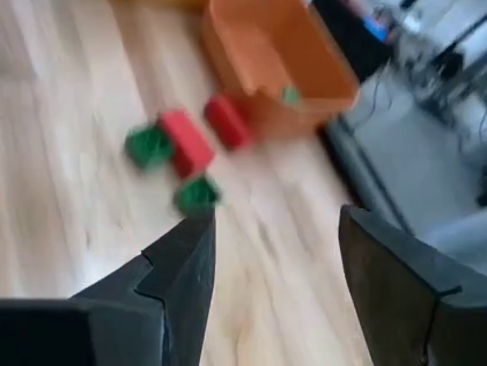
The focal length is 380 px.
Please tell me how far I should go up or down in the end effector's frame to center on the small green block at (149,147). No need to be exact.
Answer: down by 0.05 m
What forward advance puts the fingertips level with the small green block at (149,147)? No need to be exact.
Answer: about 0.22 m
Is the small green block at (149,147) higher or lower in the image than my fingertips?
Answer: higher
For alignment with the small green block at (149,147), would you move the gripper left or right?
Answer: left
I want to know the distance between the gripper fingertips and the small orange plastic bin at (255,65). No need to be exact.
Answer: about 0.42 m
